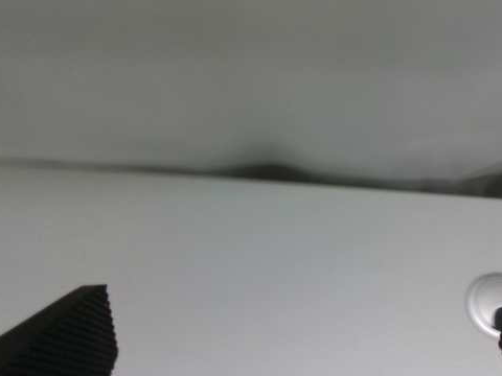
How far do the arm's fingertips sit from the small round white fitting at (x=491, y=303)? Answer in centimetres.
32.0

